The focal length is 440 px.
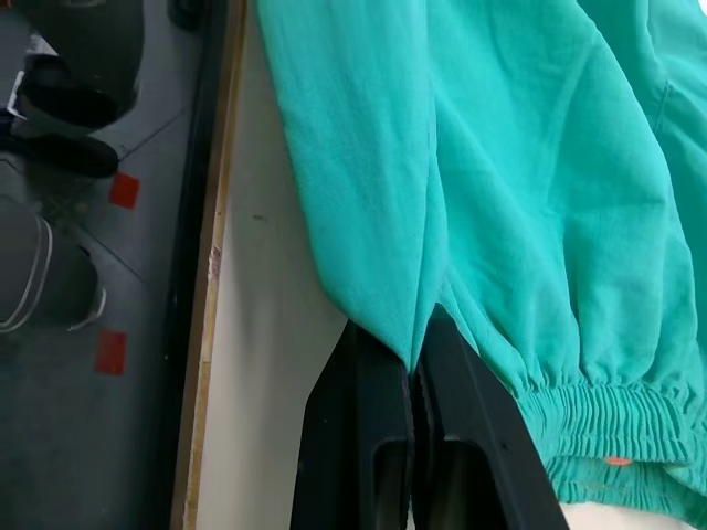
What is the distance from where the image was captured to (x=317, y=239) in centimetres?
7.4

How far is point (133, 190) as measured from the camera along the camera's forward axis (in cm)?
70.5

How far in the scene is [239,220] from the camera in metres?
0.123

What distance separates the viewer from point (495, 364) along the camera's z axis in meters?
0.101

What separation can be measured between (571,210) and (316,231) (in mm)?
86

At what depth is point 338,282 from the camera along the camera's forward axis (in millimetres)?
72

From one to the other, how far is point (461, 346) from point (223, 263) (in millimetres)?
79

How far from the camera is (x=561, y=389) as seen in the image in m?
0.108

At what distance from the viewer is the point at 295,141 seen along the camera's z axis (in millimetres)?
73

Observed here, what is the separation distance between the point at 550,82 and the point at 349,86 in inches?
3.14

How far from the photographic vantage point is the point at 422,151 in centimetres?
7.3

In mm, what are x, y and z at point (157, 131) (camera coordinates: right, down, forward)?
(-321, -225, 732)

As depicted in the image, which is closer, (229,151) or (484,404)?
(484,404)

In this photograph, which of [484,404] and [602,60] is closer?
[484,404]

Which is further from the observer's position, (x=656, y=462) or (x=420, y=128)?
(x=656, y=462)

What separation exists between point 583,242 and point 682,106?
6.5 cm

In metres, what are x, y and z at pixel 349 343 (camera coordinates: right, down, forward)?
(0.000, 0.013, 0.070)

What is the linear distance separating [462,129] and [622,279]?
0.060m

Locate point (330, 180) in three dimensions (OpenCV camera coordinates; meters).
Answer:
(-0.003, -0.014, 0.071)

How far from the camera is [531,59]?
0.122 meters

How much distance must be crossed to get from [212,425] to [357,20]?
10.6 centimetres
